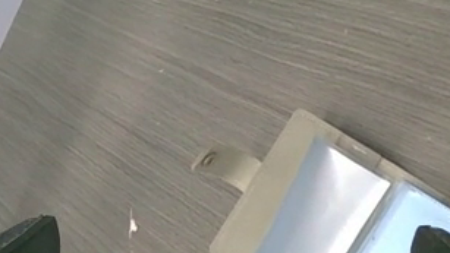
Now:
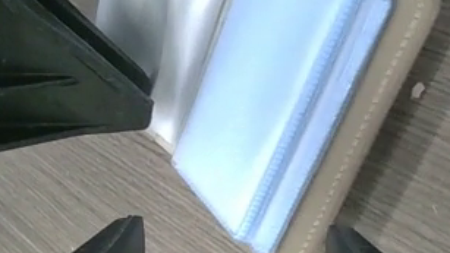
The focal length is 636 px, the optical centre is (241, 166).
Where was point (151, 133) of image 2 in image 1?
out of view
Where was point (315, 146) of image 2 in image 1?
out of view
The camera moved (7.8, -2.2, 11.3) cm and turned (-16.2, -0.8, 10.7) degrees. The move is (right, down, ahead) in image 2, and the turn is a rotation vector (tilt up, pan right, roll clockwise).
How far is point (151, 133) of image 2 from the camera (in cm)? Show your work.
Match in image 1: out of view, so can't triangulate
Estimated depth ≈ 26.8 cm
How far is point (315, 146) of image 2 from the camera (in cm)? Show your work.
Match in image 1: out of view, so can't triangulate
Estimated depth ≈ 21.4 cm
